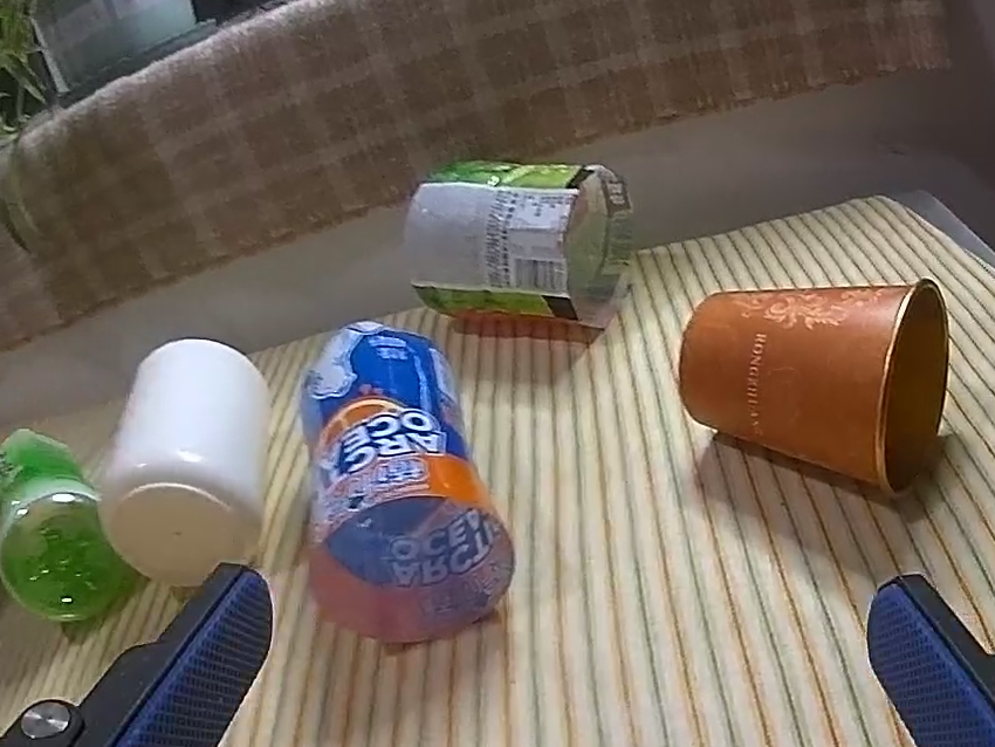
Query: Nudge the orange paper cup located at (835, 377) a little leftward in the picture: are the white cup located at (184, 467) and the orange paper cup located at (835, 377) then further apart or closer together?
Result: closer together
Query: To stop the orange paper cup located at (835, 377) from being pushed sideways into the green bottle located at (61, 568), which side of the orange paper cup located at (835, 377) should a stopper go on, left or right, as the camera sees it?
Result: left
